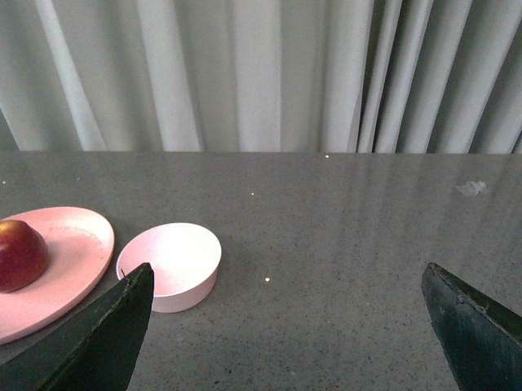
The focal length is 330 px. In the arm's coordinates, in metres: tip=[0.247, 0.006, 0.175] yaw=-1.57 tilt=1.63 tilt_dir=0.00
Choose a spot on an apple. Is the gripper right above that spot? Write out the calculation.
Apple: at (24, 252)
Where the gripper would land: below the picture
Gap right in the picture ≈ -0.294 m
Gap up in the picture ≈ 0.234 m
Picture right, in the arm's axes = (cos(yaw), sin(yaw)) = (cos(-1.57), sin(-1.57)) = (0.001, -1.000)
Picture up, in the arm's axes = (-sin(yaw), cos(yaw)) = (1.000, 0.001)
Move = gap right * picture right + gap up * picture up = -0.294 * (0.001, -1.000) + 0.234 * (1.000, 0.001) = (0.234, 0.294) m
New position = tip + move = (0.247, 0.006) + (0.234, 0.294) = (0.481, 0.300) m
Distance to move = sqrt(0.234^2 + 0.294^2) = 0.376 m
Lined up (within 0.02 m)? 0.376 >= 0.02, so no
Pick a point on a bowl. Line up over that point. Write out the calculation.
Bowl: at (182, 252)
Where the gripper would land: below the picture
Gap right in the picture ≈ -0.121 m
Gap up in the picture ≈ 0.280 m
Picture right, in the arm's axes = (cos(yaw), sin(yaw)) = (cos(-1.57), sin(-1.57)) = (0.001, -1.000)
Picture up, in the arm's axes = (-sin(yaw), cos(yaw)) = (1.000, 0.001)
Move = gap right * picture right + gap up * picture up = -0.121 * (0.001, -1.000) + 0.280 * (1.000, 0.001) = (0.280, 0.121) m
New position = tip + move = (0.247, 0.006) + (0.280, 0.121) = (0.527, 0.127) m
Distance to move = sqrt(0.280^2 + 0.121^2) = 0.305 m
Already lined up (within 0.02 m)? 0.305 >= 0.02, so no
